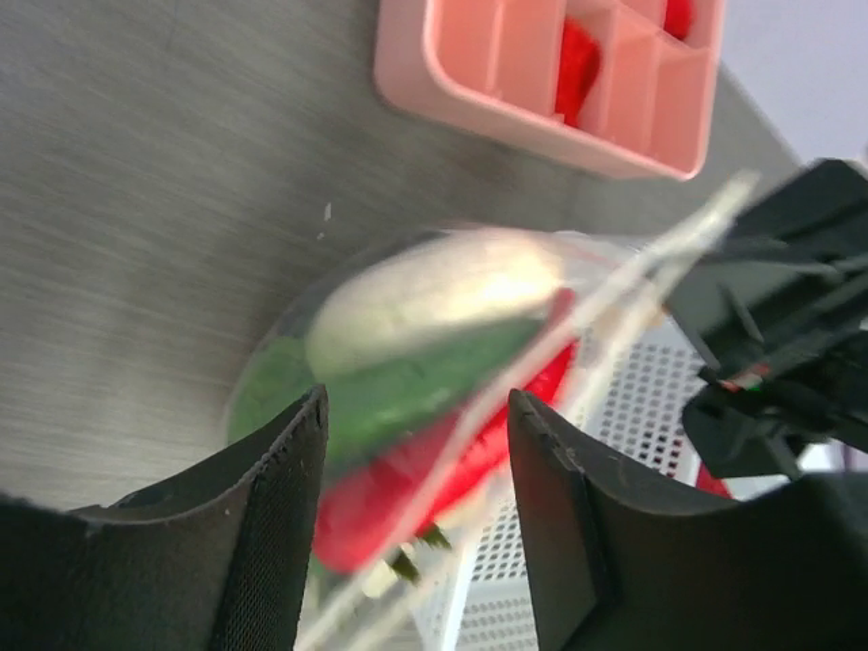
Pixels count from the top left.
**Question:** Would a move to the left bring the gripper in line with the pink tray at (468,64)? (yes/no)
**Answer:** no

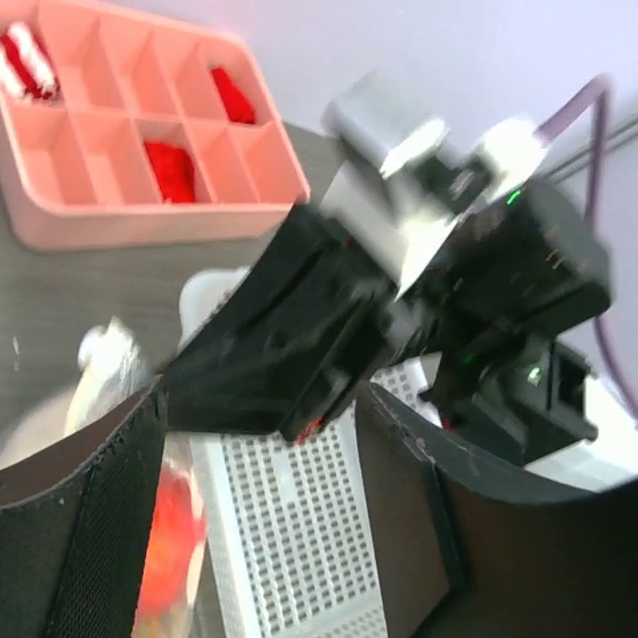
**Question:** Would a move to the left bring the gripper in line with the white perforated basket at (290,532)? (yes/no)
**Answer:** no

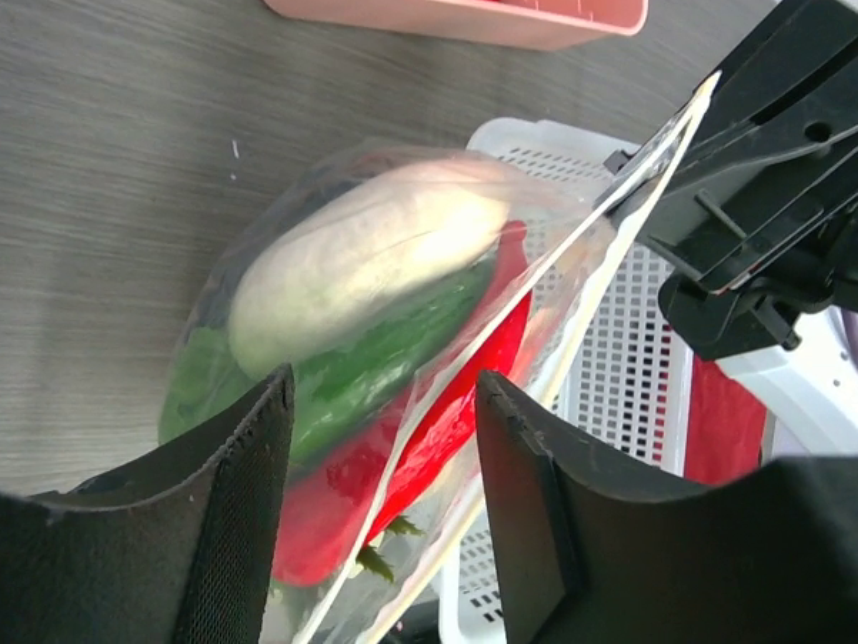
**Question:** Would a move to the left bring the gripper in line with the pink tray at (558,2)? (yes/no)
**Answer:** no

